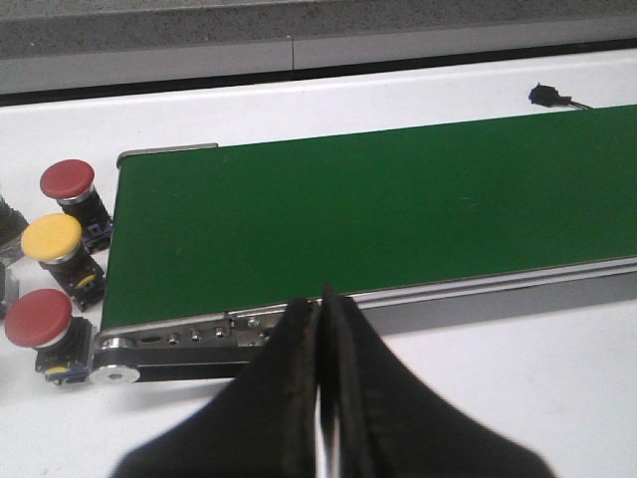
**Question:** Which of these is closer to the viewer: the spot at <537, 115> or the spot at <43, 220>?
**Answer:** Looking at the spot at <537, 115> and the spot at <43, 220>, the camera sits closer to the spot at <43, 220>.

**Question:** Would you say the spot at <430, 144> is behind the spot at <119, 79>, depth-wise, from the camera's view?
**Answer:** no

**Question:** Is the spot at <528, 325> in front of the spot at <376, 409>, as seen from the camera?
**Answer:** no

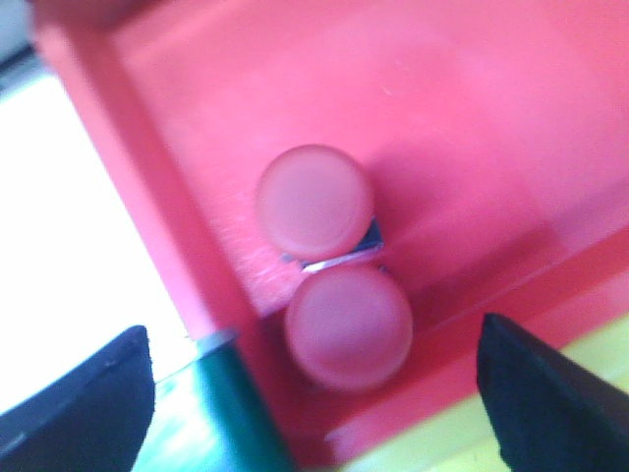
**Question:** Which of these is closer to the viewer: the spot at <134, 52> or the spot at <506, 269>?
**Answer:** Looking at the spot at <134, 52> and the spot at <506, 269>, the camera sits closer to the spot at <506, 269>.

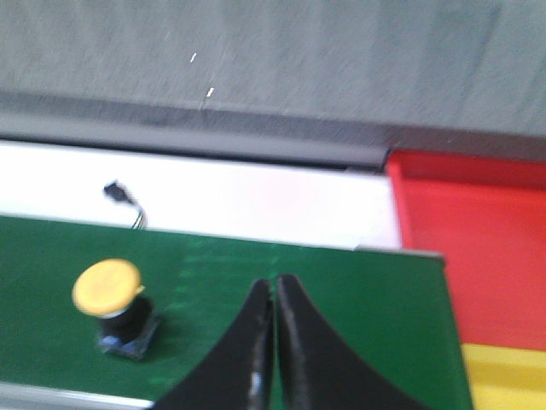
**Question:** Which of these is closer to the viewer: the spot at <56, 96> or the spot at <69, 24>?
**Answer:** Looking at the spot at <56, 96> and the spot at <69, 24>, the camera sits closer to the spot at <56, 96>.

